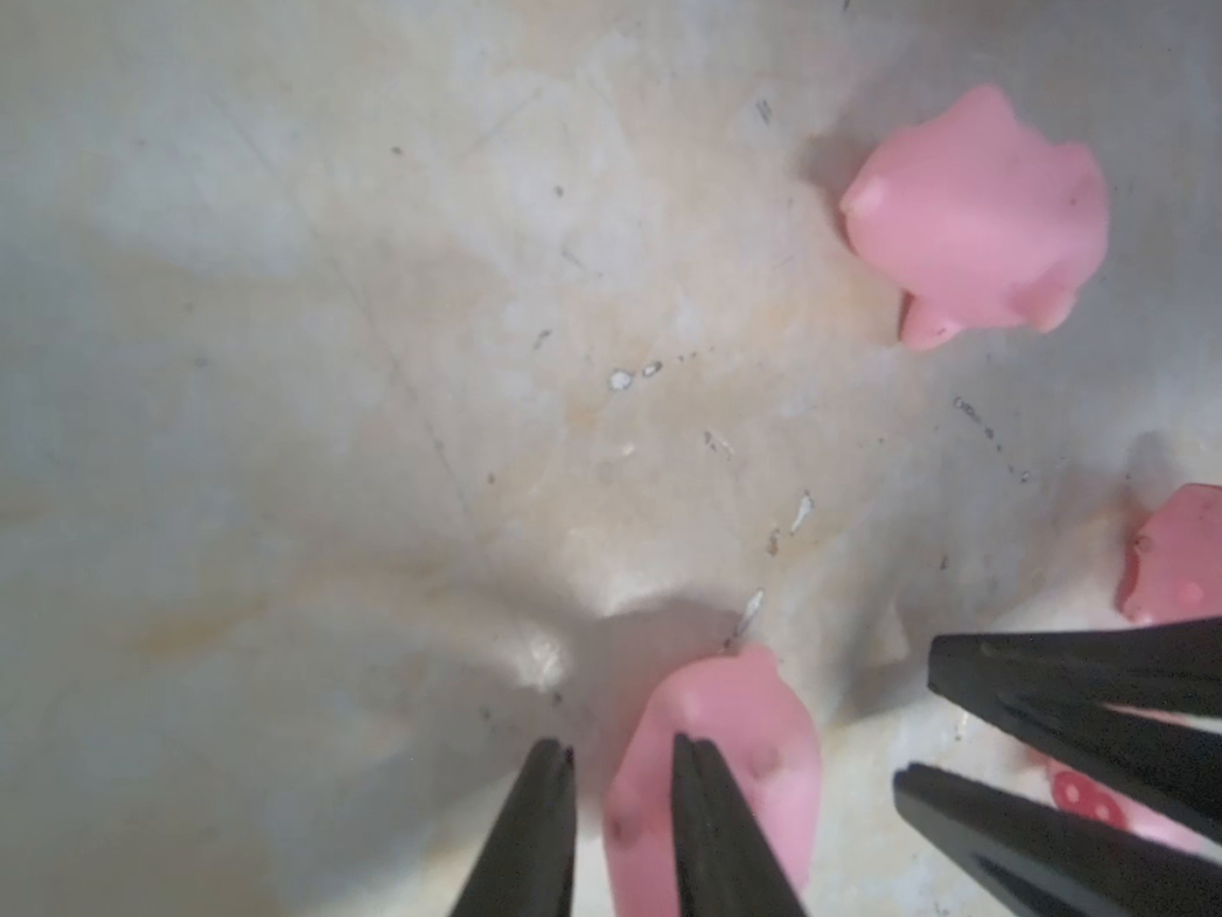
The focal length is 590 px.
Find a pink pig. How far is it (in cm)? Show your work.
Location: (972, 206)
Endpoints: (929, 120), (1042, 332)
Apparent size = √((1042 - 929)² + (332 - 120)²) = 240 px
Actual size ≈ 3.9 cm
Distance = focal length × actual size / apparent size = 590 × 3.9 / 240 = 9.6 cm
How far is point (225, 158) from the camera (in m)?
0.073
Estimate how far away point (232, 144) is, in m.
0.073
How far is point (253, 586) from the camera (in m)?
0.080
